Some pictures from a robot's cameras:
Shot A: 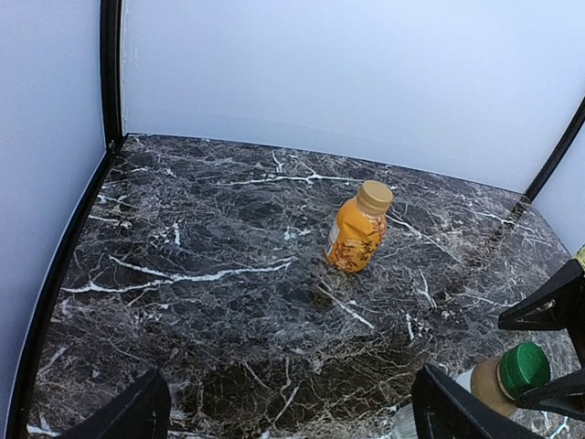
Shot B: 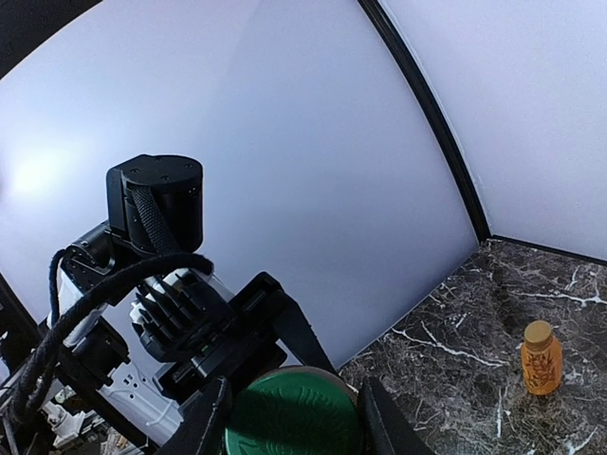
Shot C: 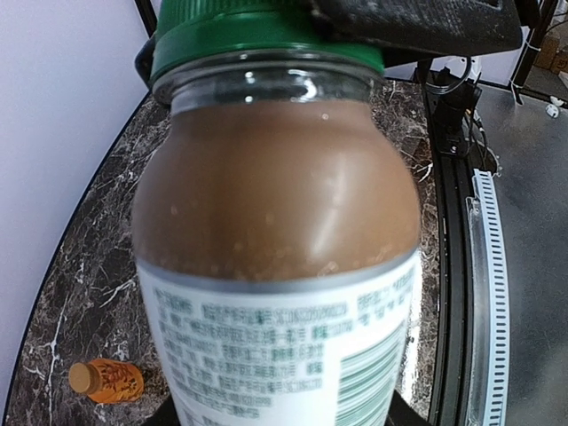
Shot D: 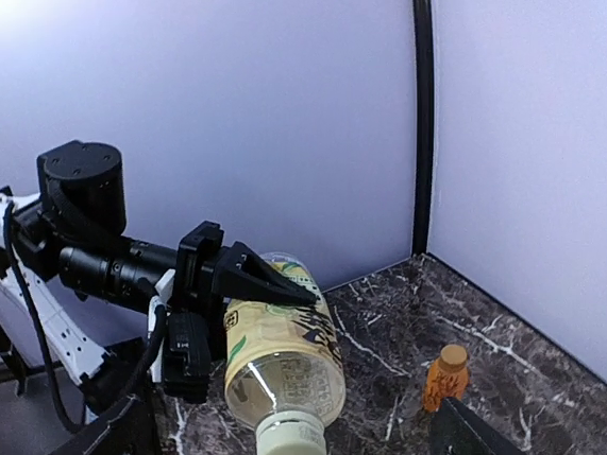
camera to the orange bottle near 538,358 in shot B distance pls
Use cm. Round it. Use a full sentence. From where the picture was taken, the orange bottle near 538,358 in shot B is about 32 cm away.
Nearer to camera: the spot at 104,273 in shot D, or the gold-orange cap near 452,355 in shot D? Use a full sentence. Of the spot at 104,273 in shot D and the gold-orange cap near 452,355 in shot D, the shallower in depth is the spot at 104,273 in shot D.
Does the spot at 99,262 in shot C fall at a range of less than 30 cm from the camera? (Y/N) N
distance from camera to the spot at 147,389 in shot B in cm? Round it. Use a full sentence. The spot at 147,389 in shot B has a depth from the camera of 40 cm.
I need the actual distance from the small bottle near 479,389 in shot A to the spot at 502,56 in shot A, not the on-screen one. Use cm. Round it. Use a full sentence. distance from the small bottle near 479,389 in shot A to the spot at 502,56 in shot A is roughly 70 cm
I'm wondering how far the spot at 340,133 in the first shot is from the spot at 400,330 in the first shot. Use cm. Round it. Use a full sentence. The distance separating the spot at 400,330 in the first shot and the spot at 340,133 in the first shot is roughly 42 cm.
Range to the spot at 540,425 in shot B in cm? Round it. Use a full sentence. The spot at 540,425 in shot B appears at a camera distance of 30 cm.
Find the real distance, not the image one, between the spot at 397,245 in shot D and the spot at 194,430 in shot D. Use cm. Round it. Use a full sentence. A straight line from the spot at 397,245 in shot D to the spot at 194,430 in shot D would be 65 cm long.
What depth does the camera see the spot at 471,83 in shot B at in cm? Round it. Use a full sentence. The distance from the camera to the spot at 471,83 in shot B is 54 cm.
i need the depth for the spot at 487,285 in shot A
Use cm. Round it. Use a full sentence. In camera coordinates, the spot at 487,285 in shot A has a depth of 45 cm.
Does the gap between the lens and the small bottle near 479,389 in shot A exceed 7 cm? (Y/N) Y
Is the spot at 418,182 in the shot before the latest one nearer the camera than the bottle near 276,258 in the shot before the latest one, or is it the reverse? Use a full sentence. Comparing how far the spot at 418,182 in the shot before the latest one and the bottle near 276,258 in the shot before the latest one are from the camera, the nearer is the bottle near 276,258 in the shot before the latest one.
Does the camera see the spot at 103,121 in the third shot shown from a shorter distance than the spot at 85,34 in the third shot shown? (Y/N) N
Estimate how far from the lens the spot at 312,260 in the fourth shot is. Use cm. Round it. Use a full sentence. The picture puts the spot at 312,260 in the fourth shot at a depth of 81 cm.
